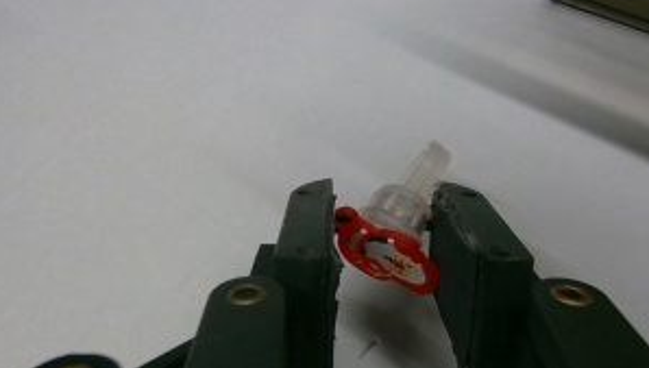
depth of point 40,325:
13 centimeters.
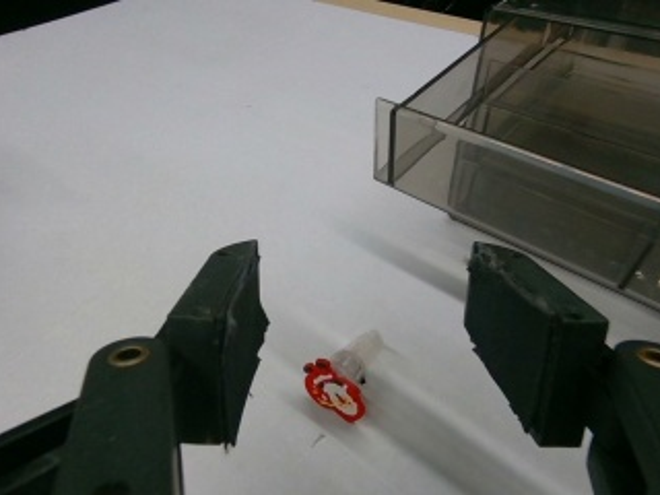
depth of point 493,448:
16 centimeters.
